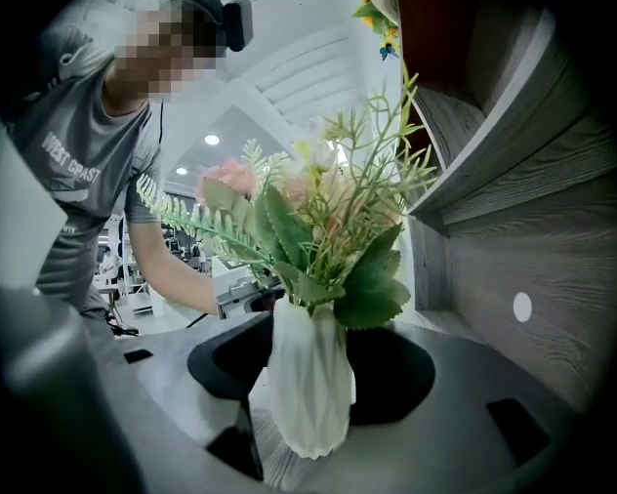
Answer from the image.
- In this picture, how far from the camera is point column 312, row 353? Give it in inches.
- about 2.9 in
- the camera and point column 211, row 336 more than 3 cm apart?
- yes
